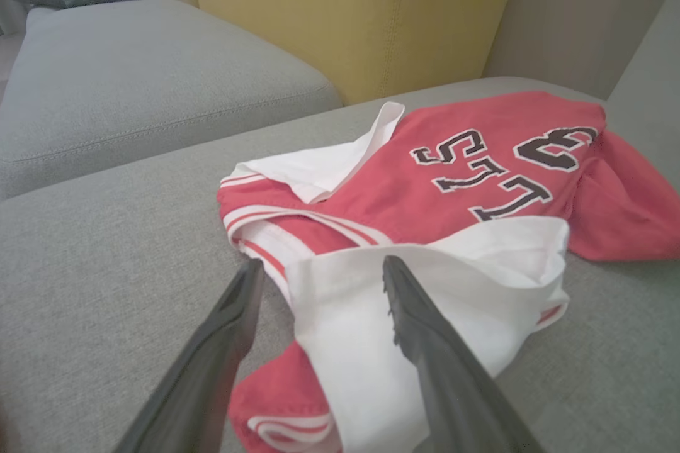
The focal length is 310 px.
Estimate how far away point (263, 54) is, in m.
0.597
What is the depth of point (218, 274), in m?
0.181
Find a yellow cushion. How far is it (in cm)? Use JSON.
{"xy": [387, 46], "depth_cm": 51.0}
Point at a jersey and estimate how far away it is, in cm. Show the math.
Location: (510, 155)
Edges: (220, 208), (655, 169)
Size in the image = √((655 − 220)² + (208 − 169)²) = 437 px
True size ≈ 30.0 cm
Depth = focal length × true size / size in the image = 310 × 30.0 / 437 = 21.3 cm
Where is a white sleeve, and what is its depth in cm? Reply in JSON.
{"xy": [314, 170], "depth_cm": 22.8}
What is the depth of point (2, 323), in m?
0.158
